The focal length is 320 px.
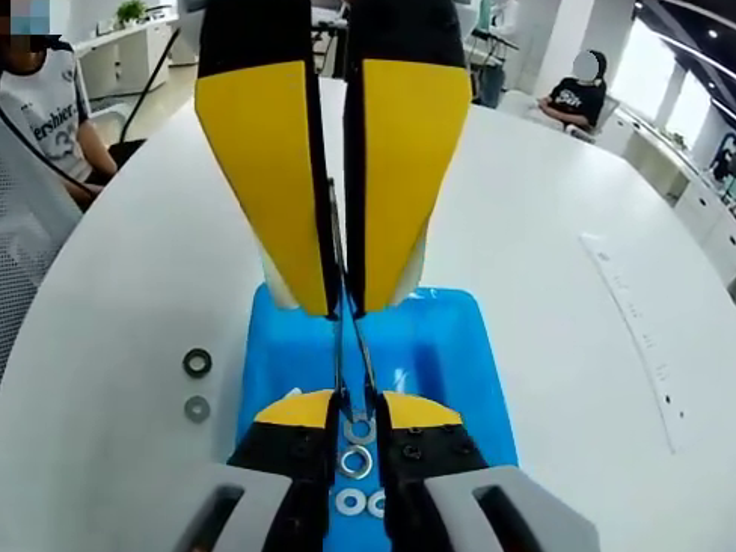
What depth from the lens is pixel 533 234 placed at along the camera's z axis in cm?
32.5

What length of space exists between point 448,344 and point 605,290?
0.240m

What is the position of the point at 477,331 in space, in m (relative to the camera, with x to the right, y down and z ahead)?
(0.059, 0.030, 0.164)

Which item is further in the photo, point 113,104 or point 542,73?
point 542,73

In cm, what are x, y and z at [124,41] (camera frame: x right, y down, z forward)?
(-236.3, -219.4, 173.4)

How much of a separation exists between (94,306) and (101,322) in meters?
0.017

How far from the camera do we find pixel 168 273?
209mm

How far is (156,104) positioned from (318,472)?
3.041 metres

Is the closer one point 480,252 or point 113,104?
point 480,252

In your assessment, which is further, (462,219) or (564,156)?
(564,156)

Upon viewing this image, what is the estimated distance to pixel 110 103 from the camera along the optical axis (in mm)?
2028

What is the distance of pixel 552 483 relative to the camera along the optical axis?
0.153 meters

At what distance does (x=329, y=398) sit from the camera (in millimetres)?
99

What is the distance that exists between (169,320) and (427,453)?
188 mm

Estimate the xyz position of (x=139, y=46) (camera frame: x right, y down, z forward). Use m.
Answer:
(-2.178, -2.121, 1.823)

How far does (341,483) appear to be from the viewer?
143mm

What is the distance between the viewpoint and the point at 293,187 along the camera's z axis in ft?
0.168

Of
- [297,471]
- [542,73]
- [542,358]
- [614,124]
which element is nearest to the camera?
[297,471]

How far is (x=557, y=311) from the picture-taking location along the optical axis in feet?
0.834

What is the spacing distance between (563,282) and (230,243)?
314mm

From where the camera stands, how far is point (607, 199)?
0.452m

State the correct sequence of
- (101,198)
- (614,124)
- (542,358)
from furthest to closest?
(614,124)
(101,198)
(542,358)

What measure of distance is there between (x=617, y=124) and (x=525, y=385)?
308.9 cm
